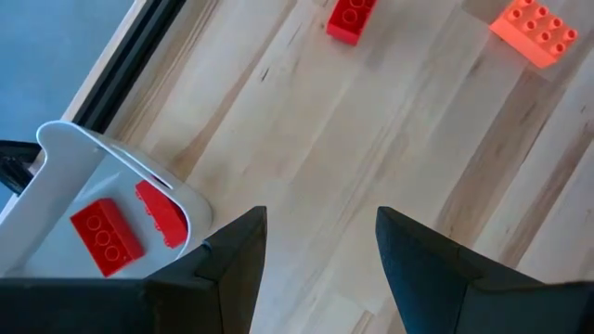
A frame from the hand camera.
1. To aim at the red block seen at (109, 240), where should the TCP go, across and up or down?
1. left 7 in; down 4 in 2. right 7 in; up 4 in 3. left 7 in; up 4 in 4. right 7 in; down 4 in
1. left 7 in; down 4 in
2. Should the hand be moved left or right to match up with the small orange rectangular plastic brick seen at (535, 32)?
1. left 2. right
2. right
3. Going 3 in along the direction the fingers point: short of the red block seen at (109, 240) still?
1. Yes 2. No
1. Yes
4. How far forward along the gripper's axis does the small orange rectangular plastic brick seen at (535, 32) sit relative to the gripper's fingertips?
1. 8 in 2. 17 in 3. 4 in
1. 8 in
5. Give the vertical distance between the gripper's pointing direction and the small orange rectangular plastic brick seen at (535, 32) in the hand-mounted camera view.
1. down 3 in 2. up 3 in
2. up 3 in
